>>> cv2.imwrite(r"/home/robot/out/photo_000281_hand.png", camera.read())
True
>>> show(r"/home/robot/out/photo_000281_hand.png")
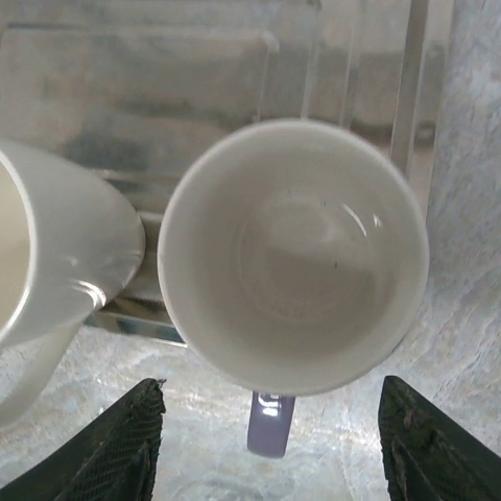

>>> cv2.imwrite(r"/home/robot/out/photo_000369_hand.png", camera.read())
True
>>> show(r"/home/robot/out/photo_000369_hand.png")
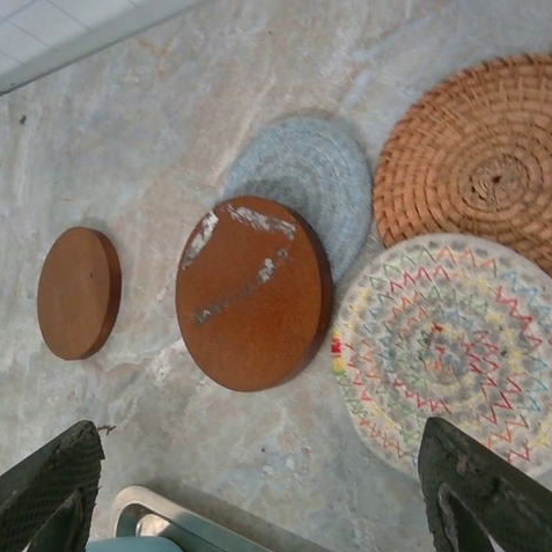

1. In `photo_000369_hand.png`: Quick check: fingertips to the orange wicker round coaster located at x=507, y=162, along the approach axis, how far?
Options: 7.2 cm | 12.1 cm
12.1 cm
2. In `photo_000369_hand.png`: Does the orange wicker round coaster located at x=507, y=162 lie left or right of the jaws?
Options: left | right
right
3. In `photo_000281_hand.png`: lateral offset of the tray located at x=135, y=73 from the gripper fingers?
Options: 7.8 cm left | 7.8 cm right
7.8 cm left
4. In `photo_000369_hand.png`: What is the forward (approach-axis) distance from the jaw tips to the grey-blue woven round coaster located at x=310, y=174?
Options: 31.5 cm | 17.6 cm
17.6 cm
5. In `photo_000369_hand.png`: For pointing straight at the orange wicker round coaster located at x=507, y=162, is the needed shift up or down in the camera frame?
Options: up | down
up
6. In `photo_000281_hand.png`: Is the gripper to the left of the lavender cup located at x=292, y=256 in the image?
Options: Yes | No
Yes
